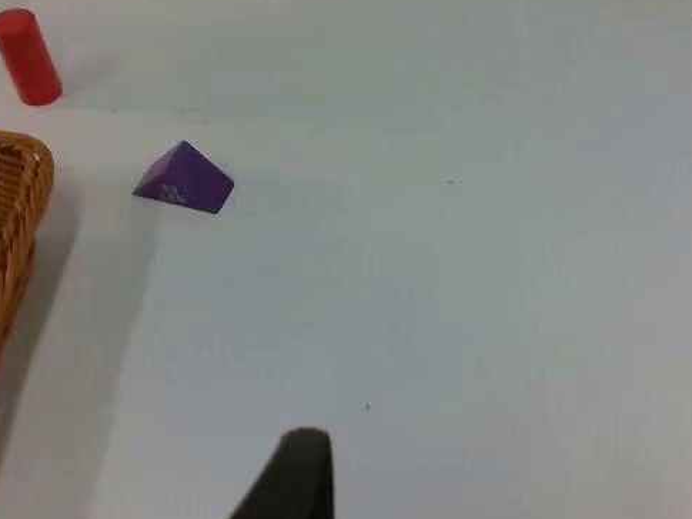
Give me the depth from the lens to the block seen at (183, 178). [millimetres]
About 524 millimetres.
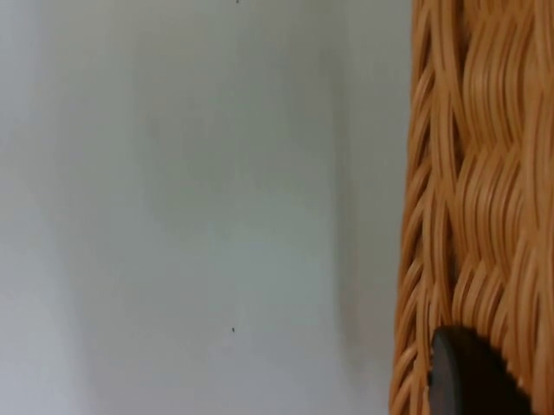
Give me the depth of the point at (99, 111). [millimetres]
About 197 millimetres.
